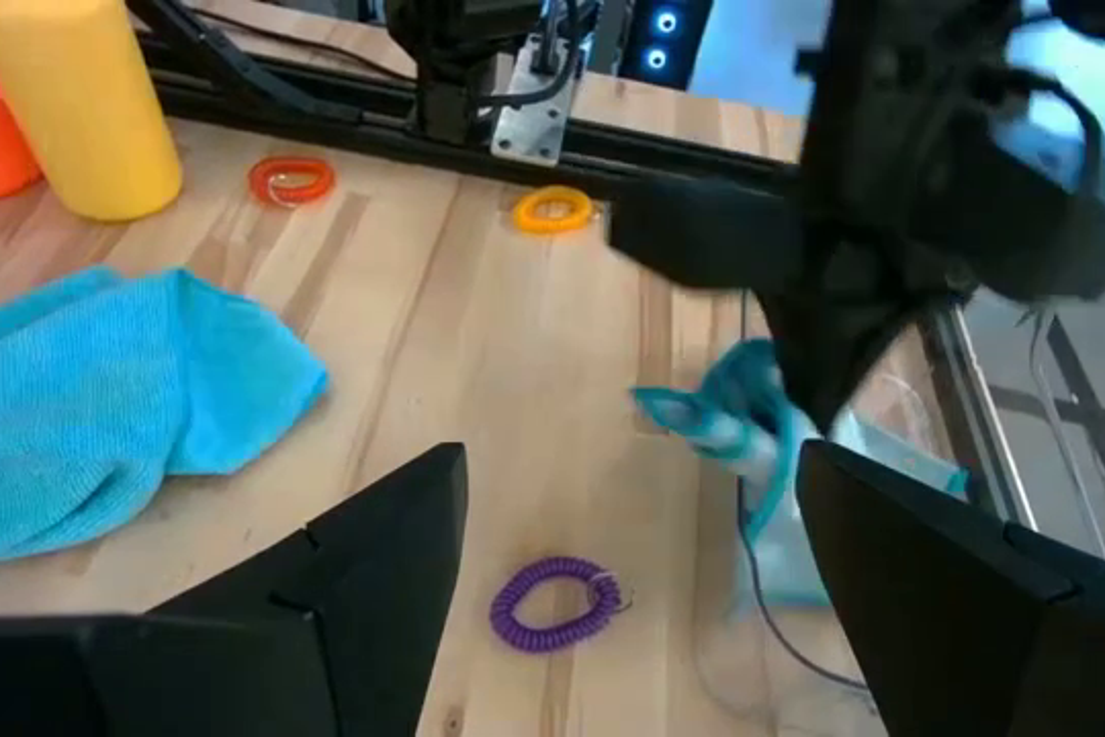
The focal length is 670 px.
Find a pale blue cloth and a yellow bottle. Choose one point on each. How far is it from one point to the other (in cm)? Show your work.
Pale blue cloth: at (125, 381), depth ~ 30.3 cm
Yellow bottle: at (58, 44), depth ~ 33.0 cm
Offset in the image plane ~ 17.6 cm
Depth offset = 33.0 - 30.3 = 2.7 cm
Straight-line distance = sqrt(offset in the image plane**2 + depth offset**2) = sqrt(17.6**2 + 2.7**2) = 17.8 cm
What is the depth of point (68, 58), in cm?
33.7
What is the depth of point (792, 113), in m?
0.64
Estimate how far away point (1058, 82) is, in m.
0.21
